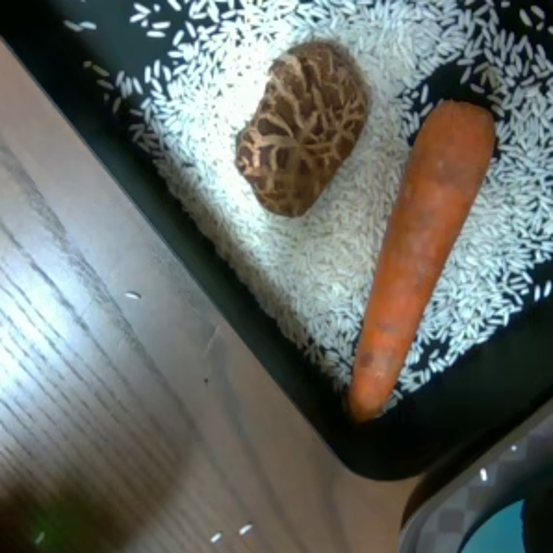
Q: Looking at this image, is the carrot too wide for a gripper whose fingers open to 60 millimetres?
A: no
Q: To reach the black tray @ (479, 399) in this image, which way should the carrot go vertically?
A: down
